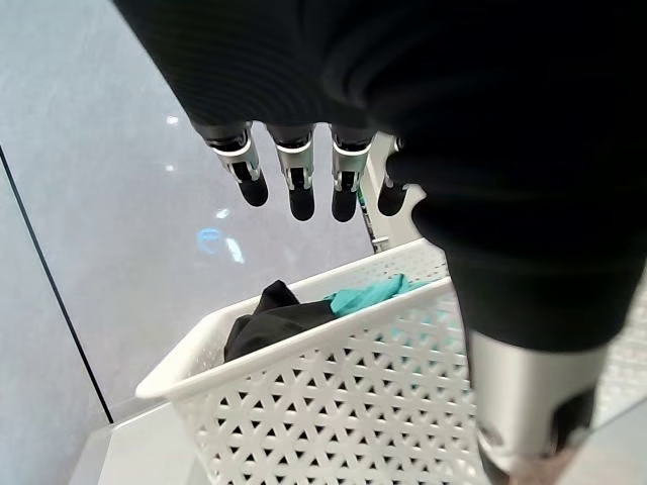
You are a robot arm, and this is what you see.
1. How far away from the viewer does point [136, 169] sit? Give it in cm.
approx. 56.4 cm
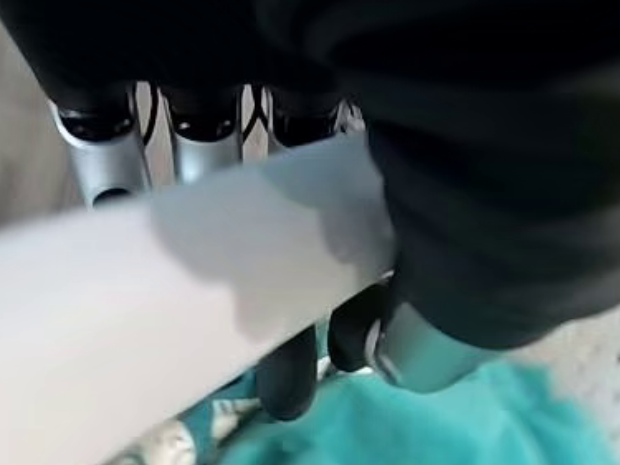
2. How far away from the viewer does point [394, 247] sit? Give it in cm.
approx. 9.6 cm
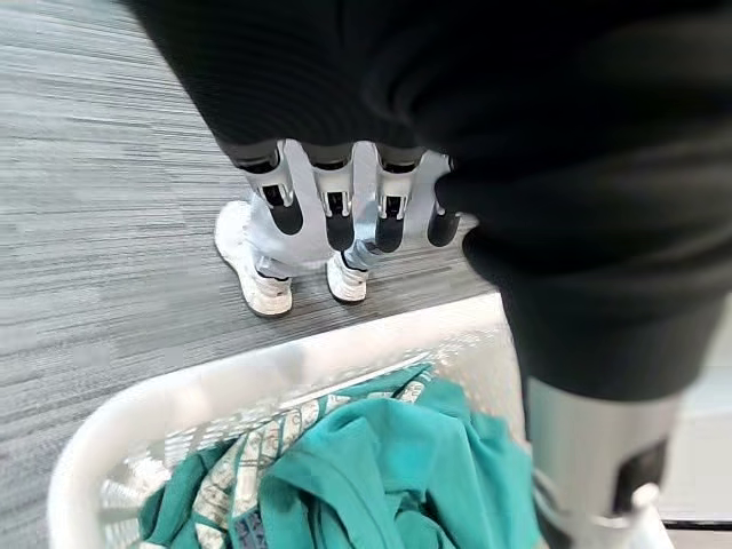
3. How far away from the viewer does point [307, 281] sit? Give it in cm.
approx. 80.5 cm
